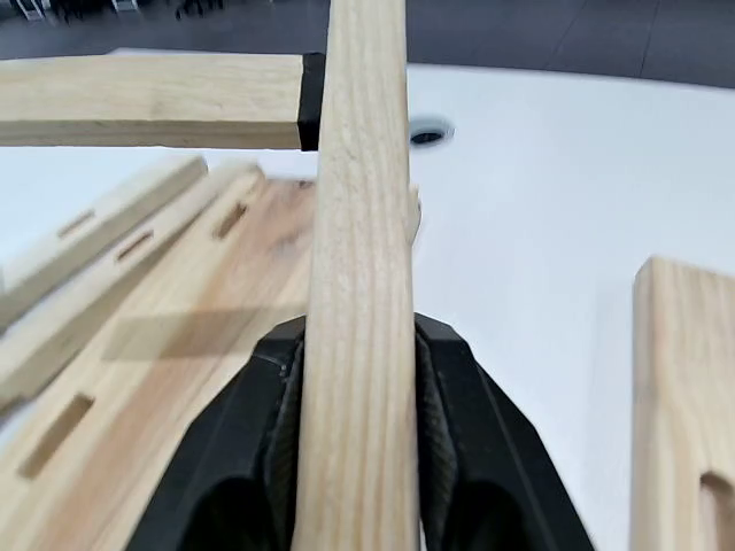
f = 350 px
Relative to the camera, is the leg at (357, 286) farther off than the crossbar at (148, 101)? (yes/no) no
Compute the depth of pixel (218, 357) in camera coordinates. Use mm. 176 mm
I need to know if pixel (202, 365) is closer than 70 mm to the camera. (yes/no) no
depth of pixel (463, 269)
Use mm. 209 mm
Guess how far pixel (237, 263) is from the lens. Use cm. 21.7 cm
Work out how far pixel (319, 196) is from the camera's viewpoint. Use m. 0.089 m
